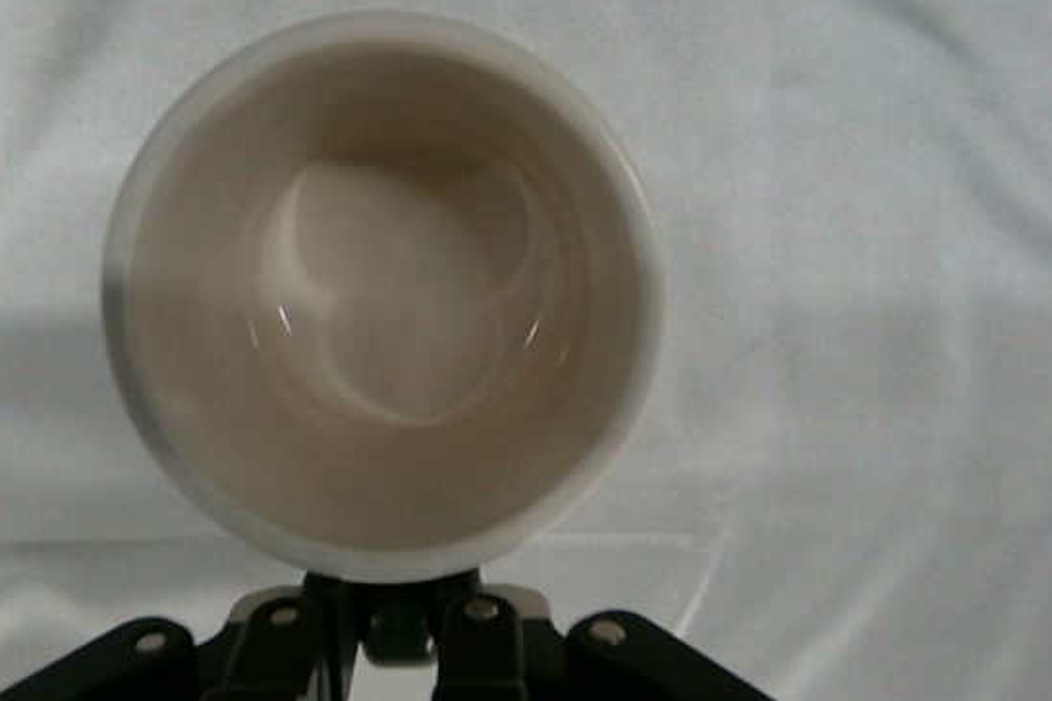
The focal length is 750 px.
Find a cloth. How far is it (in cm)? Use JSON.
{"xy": [803, 8], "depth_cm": 23.8}
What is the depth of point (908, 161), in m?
0.24
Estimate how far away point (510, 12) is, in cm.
24.1
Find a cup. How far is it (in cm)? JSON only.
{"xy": [383, 292], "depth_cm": 19.9}
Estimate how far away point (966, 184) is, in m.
0.24
